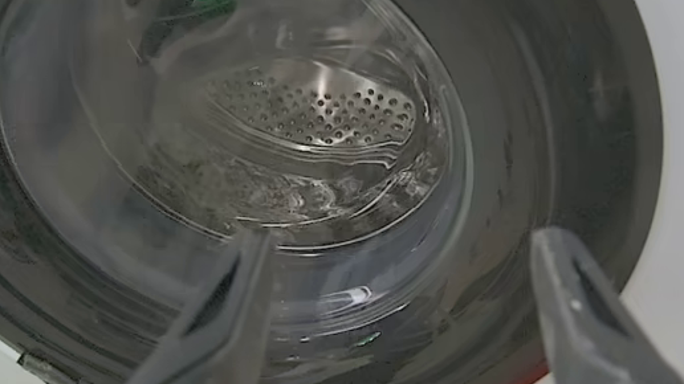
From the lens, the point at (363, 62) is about 0.419 m away.
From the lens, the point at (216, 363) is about 0.089 m away.
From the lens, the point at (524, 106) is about 0.351 m away.
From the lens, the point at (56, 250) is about 0.494 m away.
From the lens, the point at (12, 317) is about 0.510 m away.
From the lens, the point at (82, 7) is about 0.404 m away.
